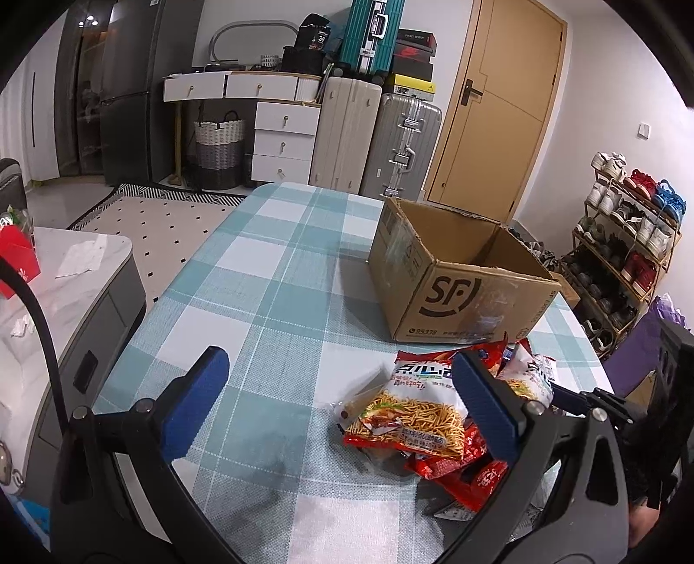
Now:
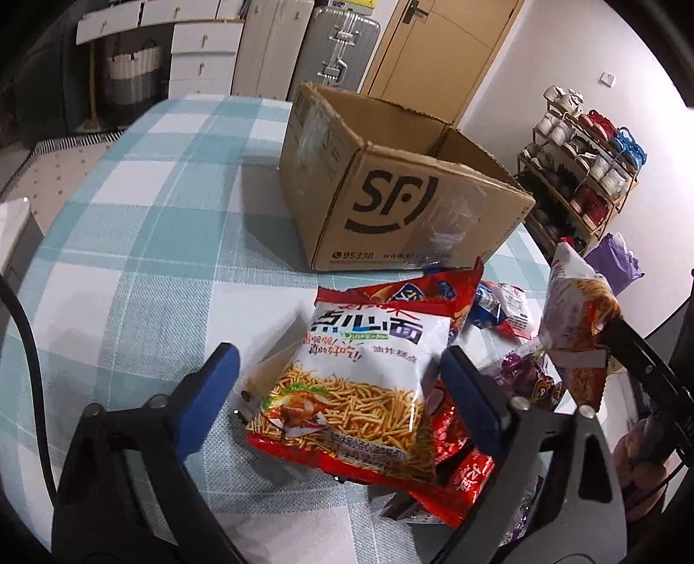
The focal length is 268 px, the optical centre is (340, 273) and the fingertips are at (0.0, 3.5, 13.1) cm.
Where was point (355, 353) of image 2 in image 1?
[421, 385]
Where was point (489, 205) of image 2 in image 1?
[520, 294]
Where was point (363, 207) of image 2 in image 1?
[432, 299]
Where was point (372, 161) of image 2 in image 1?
[439, 271]
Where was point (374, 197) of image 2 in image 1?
[439, 293]
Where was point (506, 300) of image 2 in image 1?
[537, 366]
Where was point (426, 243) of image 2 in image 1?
[474, 324]
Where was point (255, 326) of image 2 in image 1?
[352, 373]
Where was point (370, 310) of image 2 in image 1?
[432, 363]
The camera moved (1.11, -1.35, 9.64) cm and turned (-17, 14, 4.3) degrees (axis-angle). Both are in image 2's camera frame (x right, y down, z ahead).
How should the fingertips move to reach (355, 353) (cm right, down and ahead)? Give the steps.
Same point in image 1: (421, 385)
Lens distortion: too large to triangulate
Depth: about 12.6 cm
Right of the camera = (x - centre x) * depth / focal length = (355 - 340) * 12.6 / 268 = 0.7 cm
Down from the camera = (y - centre y) * depth / focal length = (353 - 273) * 12.6 / 268 = 3.8 cm
From the fingertips = (right, down, depth) - fingertips = (0.7, 3.8, 12.6) - (0.0, 3.5, 13.1) = (0.7, 0.3, -0.5) cm
Between the fingers? yes
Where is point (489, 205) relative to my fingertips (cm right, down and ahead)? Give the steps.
Same point in image 1: (520, 294)
Lens distortion: too large to triangulate
Depth: about 21.2 cm
Right of the camera: about 13.7 cm
Down from the camera: about -6.2 cm
From the fingertips = (right, down, depth) - fingertips = (13.7, -6.2, 21.2) - (0.0, 3.5, 13.1) = (13.7, -9.7, 8.1) cm
Between the fingers? no
